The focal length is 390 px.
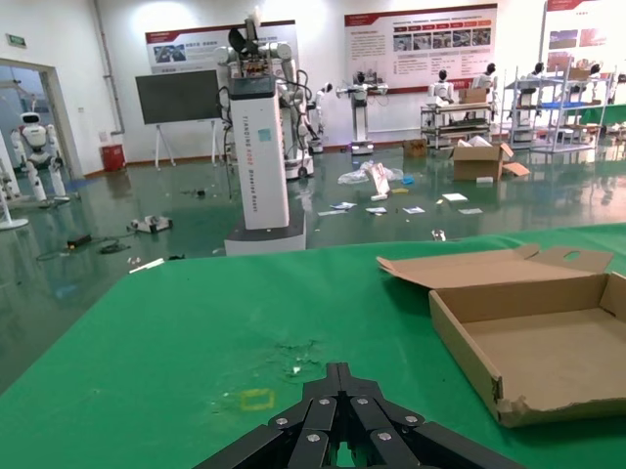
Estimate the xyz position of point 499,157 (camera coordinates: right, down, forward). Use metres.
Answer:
(2.044, -0.810, 4.127)

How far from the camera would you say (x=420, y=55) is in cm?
599.1

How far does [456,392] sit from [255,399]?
212mm

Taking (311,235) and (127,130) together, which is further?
(127,130)

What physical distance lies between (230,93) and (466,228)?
1.970 m

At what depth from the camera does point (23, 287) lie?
101.72 inches

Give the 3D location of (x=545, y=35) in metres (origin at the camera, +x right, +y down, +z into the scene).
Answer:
(3.468, -2.911, 5.600)

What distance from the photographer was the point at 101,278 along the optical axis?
262.0cm

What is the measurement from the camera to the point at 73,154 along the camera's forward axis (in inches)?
227.01

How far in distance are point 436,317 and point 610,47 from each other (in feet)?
23.172

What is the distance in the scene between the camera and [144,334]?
21.57 inches

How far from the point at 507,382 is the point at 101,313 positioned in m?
0.582

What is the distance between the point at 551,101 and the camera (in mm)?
5060

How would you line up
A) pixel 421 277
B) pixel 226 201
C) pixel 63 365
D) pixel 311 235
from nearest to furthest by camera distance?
pixel 63 365 → pixel 421 277 → pixel 311 235 → pixel 226 201

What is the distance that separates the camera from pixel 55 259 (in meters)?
3.019

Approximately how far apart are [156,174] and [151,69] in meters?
1.696

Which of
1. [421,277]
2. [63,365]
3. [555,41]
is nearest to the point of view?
[63,365]

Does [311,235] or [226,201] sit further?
[226,201]

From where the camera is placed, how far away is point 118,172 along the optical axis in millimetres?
6285

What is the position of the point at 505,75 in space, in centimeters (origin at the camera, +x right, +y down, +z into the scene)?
(296.3, -238.9, 578.2)

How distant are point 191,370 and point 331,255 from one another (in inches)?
14.44

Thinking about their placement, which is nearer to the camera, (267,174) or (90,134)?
(267,174)

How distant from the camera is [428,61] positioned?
6007mm
